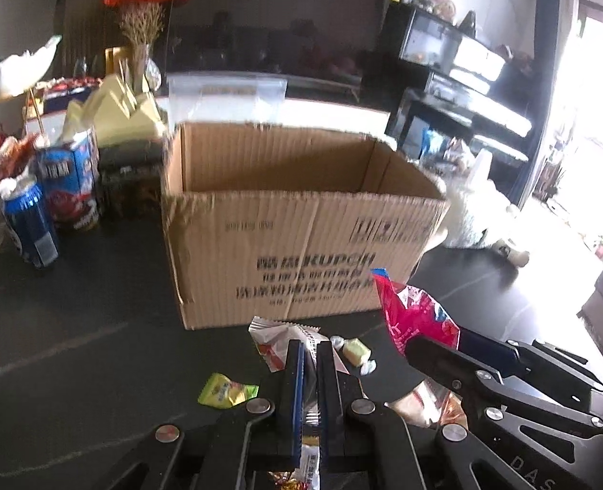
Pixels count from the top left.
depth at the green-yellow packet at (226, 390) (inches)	8.4
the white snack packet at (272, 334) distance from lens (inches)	5.0
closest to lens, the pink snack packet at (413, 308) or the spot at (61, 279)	pink snack packet at (413, 308)
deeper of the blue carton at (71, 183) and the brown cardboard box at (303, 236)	blue carton
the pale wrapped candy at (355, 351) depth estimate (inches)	10.5
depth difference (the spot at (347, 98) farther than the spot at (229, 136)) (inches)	49.9
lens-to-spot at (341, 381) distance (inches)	3.5
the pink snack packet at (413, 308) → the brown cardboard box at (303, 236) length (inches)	4.0
